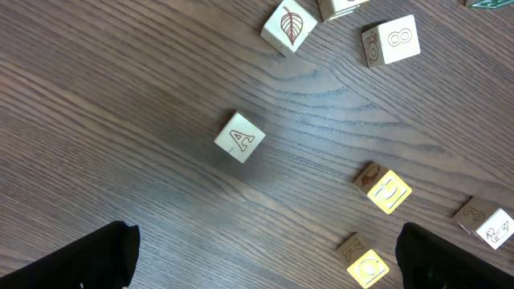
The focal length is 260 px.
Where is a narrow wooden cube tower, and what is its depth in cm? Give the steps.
Position in the image: (365, 265)
Endpoints: (348, 272), (373, 251)
Size in pixels = √((373 - 348)² + (272 - 251)²) = 33 px
Physical size ≈ 3.0 cm
Distance = focal length × physical size / size in pixels = 260 × 3.0 / 33 = 23.6 cm
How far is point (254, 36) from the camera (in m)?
0.222
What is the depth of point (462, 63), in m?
0.237
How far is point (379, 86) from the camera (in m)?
0.237
